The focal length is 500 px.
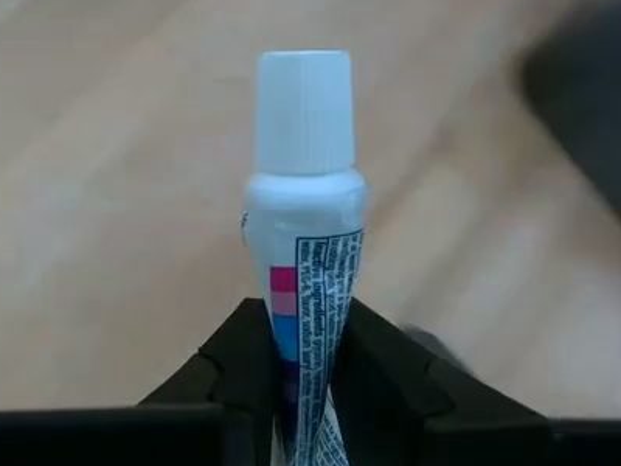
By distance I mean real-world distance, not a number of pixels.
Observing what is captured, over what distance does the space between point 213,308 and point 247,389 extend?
0.190 metres

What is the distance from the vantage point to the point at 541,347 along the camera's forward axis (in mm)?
316

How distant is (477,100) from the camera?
0.300m

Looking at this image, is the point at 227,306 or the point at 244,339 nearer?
the point at 244,339

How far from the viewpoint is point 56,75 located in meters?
0.221

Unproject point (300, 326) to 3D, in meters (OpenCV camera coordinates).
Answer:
(-0.002, 0.015, 0.083)

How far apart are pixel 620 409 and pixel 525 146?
17.6 centimetres

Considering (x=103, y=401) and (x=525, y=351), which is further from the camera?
(x=525, y=351)

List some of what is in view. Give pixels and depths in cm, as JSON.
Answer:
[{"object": "white mini tube", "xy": [305, 232], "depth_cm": 7.9}]

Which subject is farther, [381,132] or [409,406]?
[381,132]

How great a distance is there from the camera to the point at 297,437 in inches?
3.44

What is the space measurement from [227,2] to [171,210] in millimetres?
109

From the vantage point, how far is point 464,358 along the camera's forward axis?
0.978 ft

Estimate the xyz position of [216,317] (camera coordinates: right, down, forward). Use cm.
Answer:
(-4.8, 4.2, 25.0)

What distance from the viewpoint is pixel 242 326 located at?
0.085 m

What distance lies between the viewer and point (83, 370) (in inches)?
9.00

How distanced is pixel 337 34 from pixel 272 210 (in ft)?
0.708

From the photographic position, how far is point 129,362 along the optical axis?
236 mm
